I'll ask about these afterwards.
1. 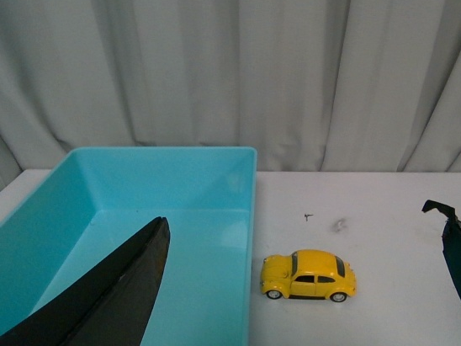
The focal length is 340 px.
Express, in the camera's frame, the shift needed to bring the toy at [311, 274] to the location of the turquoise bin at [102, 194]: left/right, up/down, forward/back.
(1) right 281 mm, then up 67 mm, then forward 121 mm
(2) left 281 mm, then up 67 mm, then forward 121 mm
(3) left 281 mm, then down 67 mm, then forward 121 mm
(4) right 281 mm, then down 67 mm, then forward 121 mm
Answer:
(2)
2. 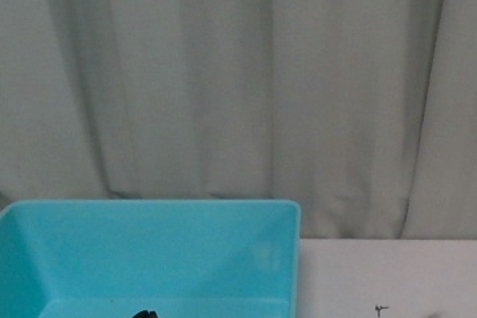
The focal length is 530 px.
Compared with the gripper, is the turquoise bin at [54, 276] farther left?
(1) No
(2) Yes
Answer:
(2)
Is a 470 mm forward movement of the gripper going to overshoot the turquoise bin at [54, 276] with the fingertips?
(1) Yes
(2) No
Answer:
(1)
